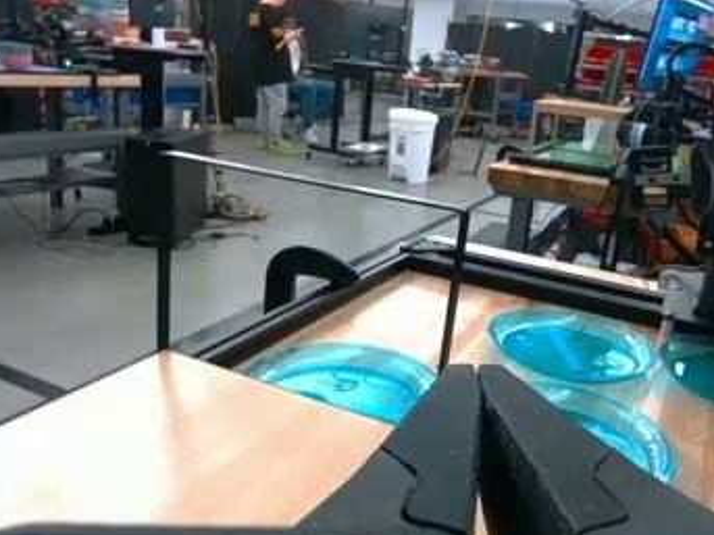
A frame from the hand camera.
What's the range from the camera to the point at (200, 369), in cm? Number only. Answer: 45.6
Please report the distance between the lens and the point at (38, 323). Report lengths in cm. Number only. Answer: 284.3
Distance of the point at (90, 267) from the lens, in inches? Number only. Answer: 139.1
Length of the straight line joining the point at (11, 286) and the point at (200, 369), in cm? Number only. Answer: 310.0
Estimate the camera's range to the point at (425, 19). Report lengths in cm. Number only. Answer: 545.9
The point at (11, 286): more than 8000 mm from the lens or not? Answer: No
